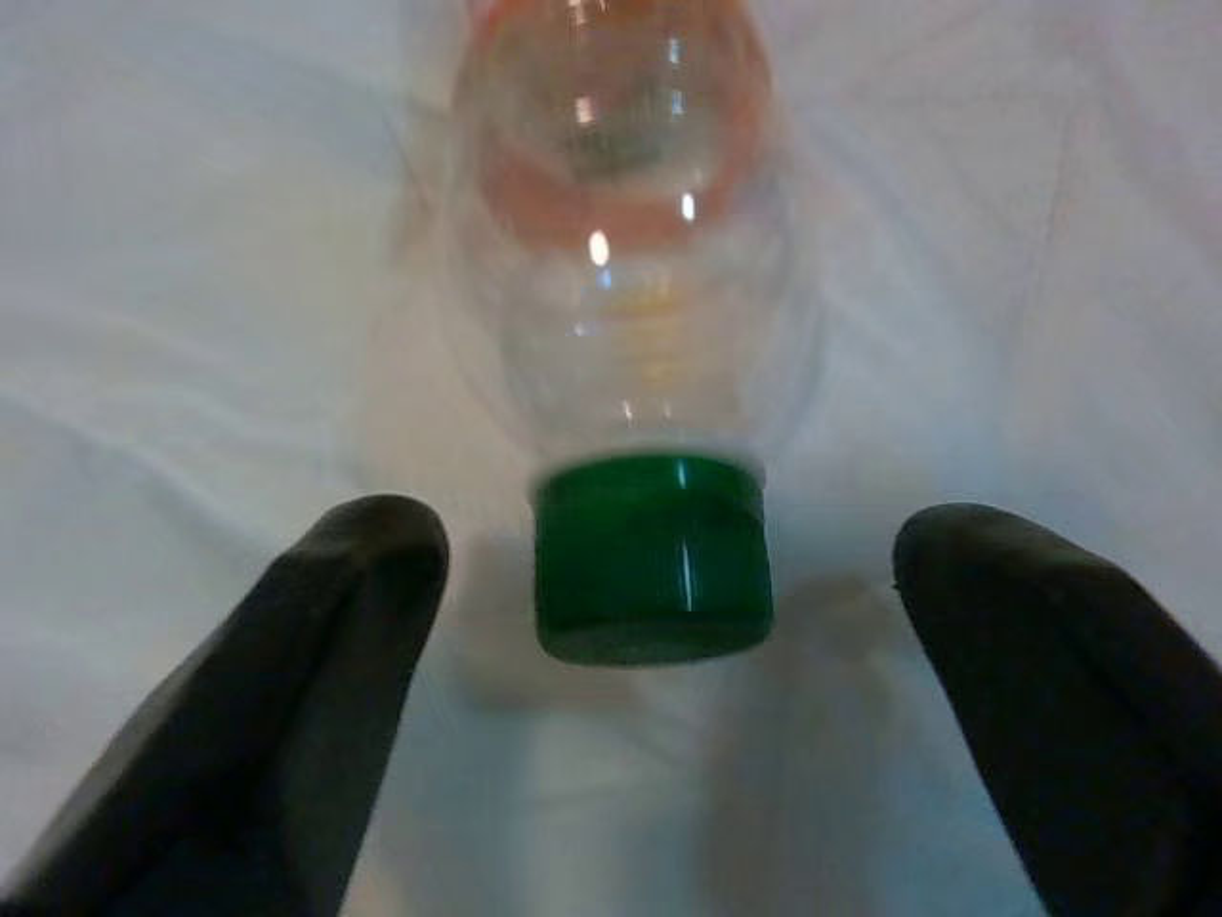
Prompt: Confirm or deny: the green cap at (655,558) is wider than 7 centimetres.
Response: Nope.

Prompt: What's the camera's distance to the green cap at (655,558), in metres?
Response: Depth: 0.095 metres.

